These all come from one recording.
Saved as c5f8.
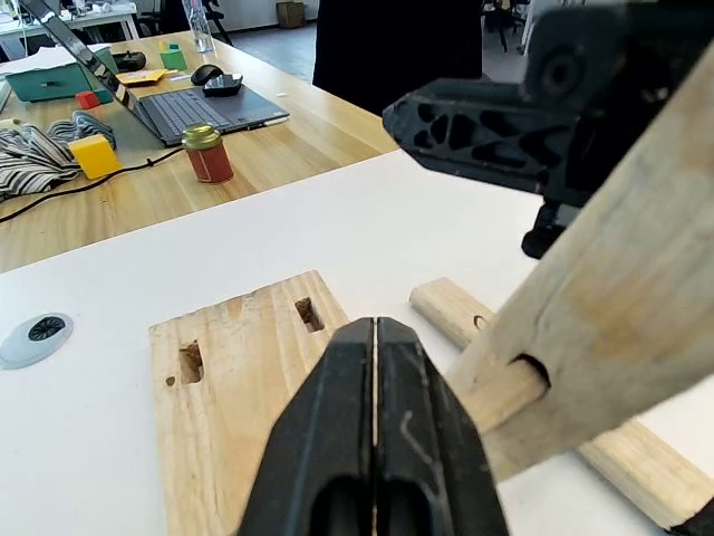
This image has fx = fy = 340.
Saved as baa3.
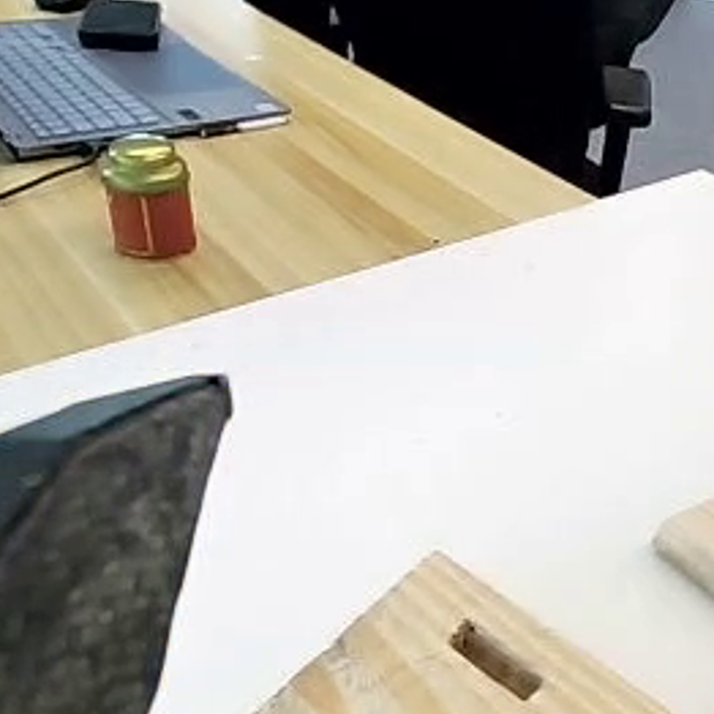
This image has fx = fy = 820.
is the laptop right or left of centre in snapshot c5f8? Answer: left
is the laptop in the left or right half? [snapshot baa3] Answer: left
